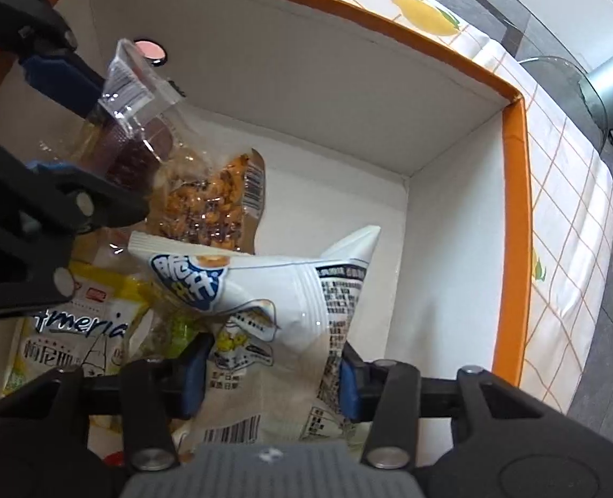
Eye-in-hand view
So how far away from us is the spot at (514,376) in this picture?
about 12.5 cm

So how far away from us is the spot at (249,284) in this picture?
about 11.3 cm

So how far away from us is the spot at (434,363) in this picture?
about 17.7 cm

So how far away from us is the spot at (183,61) in this picture?
about 18.5 cm

So how far away from us is the spot at (448,338) in this picture?
about 17.2 cm

So how far away from us is the spot at (72,210) in this picture?
about 8.5 cm

How far off is the spot at (188,251) from whoever took this picture?
about 11.8 cm

